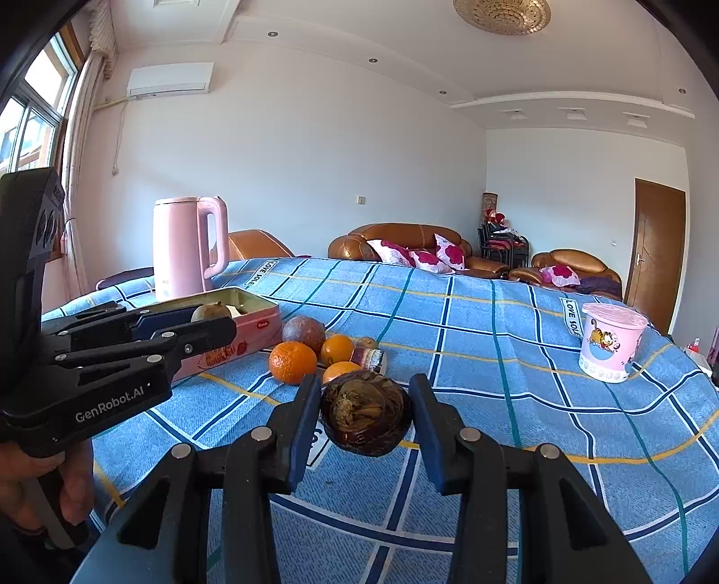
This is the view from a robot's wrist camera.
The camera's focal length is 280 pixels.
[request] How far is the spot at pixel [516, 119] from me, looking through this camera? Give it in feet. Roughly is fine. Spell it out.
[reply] Ten feet
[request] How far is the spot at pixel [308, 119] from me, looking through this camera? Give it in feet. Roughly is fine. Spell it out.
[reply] Seven feet
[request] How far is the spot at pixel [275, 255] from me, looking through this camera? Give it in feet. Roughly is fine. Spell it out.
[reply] Four feet
